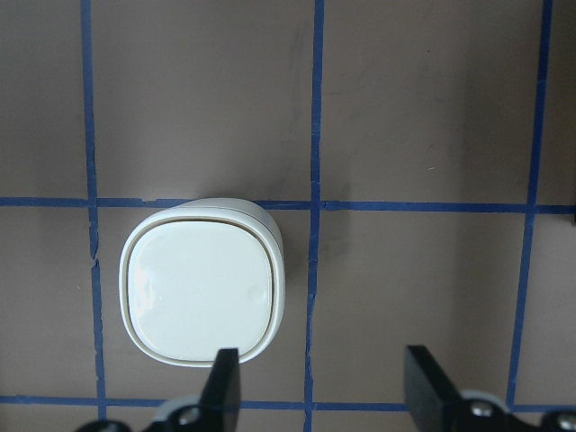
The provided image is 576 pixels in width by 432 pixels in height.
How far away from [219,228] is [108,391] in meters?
0.308

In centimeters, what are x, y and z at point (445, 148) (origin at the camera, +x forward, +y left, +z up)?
(43.8, -16.1, 6.8)

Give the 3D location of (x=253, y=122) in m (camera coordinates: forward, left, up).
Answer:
(0.436, 0.042, 0.095)

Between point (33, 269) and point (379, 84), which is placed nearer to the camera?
point (379, 84)

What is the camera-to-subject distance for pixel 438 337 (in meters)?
0.471

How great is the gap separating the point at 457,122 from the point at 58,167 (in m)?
0.427

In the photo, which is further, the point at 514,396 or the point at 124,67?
the point at 514,396

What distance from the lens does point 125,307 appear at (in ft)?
1.070

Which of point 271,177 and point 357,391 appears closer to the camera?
point 271,177

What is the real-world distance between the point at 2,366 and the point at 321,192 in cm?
42.6

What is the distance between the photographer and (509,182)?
443 millimetres

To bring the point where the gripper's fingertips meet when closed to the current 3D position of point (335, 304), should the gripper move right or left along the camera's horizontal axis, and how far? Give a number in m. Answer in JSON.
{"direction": "right", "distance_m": 0.036}

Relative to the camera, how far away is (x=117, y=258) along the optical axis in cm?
46.2

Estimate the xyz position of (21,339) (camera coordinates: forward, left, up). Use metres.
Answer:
(0.479, 0.315, -0.147)

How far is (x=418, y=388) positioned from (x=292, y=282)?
1.086 feet

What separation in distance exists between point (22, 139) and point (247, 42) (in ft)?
0.850

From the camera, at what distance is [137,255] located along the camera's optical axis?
31.6 cm

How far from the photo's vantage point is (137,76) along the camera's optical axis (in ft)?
1.409

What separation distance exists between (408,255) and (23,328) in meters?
0.446

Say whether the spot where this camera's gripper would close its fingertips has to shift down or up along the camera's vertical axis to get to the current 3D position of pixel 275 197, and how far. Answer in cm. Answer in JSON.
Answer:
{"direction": "up", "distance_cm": 7.7}

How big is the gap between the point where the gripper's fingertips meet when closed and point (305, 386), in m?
0.351

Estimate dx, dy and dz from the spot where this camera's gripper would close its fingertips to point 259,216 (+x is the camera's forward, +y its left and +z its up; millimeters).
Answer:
(199, 40, 57)

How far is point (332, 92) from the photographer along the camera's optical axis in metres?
0.430

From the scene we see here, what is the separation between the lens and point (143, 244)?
0.315 m

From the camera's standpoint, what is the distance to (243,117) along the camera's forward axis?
43.5 cm
